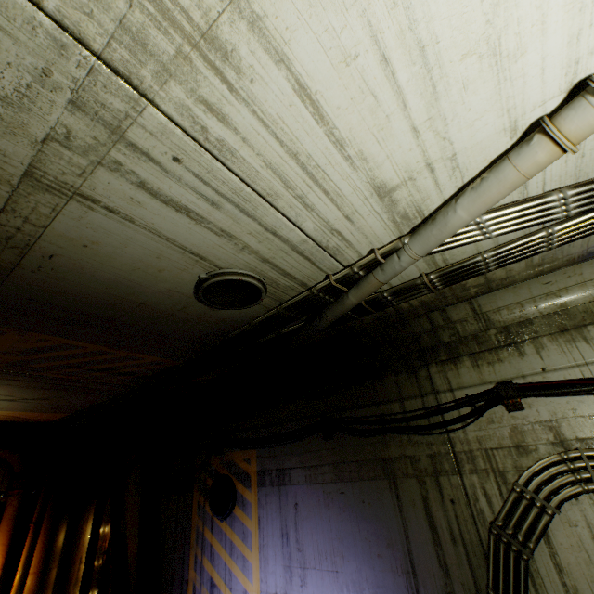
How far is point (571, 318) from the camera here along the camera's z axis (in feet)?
13.2

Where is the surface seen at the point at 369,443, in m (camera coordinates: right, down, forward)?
(1.24, 2.49, 5.05)

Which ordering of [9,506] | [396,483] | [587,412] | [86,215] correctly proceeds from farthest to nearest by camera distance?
1. [9,506]
2. [396,483]
3. [587,412]
4. [86,215]

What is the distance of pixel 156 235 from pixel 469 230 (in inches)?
114

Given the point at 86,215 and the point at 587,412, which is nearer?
the point at 86,215

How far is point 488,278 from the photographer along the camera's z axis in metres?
3.99

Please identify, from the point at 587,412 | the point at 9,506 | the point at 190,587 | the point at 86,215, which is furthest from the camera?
the point at 9,506

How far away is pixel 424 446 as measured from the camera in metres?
4.55

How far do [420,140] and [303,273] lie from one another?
1.77 m

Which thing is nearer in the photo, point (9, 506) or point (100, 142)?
point (100, 142)

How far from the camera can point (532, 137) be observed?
2.03 metres

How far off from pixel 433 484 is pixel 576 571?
60.7 inches

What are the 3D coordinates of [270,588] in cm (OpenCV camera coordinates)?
(-47, 514, 523)

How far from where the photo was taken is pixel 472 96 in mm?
1864

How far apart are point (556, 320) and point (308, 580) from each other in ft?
18.3

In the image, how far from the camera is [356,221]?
9.05 ft

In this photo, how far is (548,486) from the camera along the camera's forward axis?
3.58 m

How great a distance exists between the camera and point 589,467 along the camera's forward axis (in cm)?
341

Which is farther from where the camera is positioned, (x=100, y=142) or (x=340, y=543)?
(x=340, y=543)

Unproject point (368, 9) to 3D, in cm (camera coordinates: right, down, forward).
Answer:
(35, -141, 145)

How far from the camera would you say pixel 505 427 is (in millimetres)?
4059

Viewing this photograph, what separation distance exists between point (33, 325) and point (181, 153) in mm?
3535

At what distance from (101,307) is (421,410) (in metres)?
4.84
